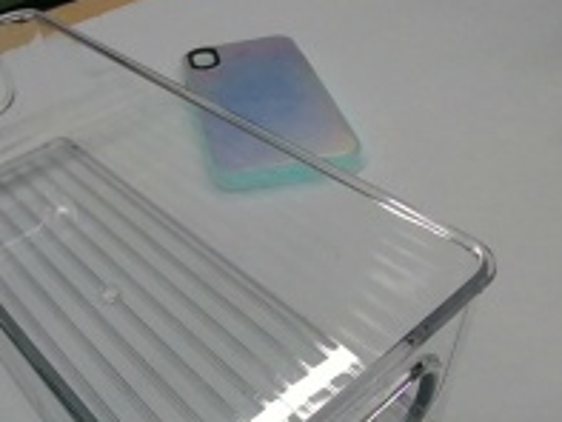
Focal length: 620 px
<question>Need depth of point (409, 414) from the camera. In meters, please.</question>
<answer>0.164 m</answer>
<question>I'd like the distance from the camera to point (549, 206). In meters, please.</question>
<answer>0.277 m</answer>
<question>Could you work out the distance between point (549, 206) and the bin near (206, 340) in meters?</question>
<answer>0.161 m</answer>
<question>depth from camera for point (138, 392)
In meters, please.</question>
<answer>0.206 m</answer>
<question>depth from camera for point (241, 295)
In meters, please.</question>
<answer>0.240 m</answer>
<question>So how far away from us is point (141, 209) in this picture in meters?</question>
<answer>0.284 m</answer>
